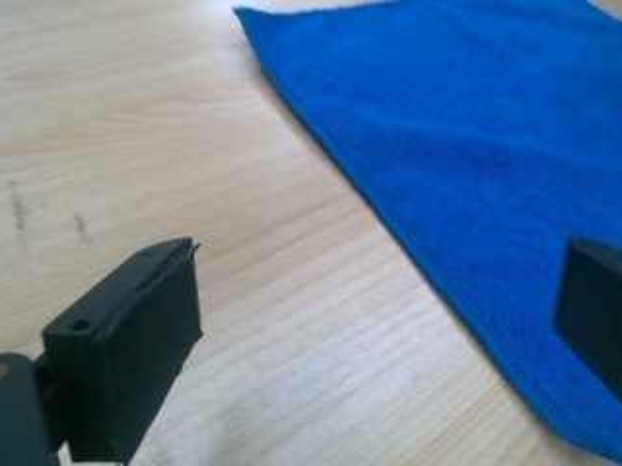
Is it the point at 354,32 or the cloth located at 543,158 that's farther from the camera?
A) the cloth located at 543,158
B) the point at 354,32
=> B
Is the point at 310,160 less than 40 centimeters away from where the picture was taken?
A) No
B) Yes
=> B
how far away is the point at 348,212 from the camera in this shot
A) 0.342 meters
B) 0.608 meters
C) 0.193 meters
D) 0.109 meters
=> C
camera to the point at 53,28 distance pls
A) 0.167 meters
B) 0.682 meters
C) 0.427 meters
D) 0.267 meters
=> D
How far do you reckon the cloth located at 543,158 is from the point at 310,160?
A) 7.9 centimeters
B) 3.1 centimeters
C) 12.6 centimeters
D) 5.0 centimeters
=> C
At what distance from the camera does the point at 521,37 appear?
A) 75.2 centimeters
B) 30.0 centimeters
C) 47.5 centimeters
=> B
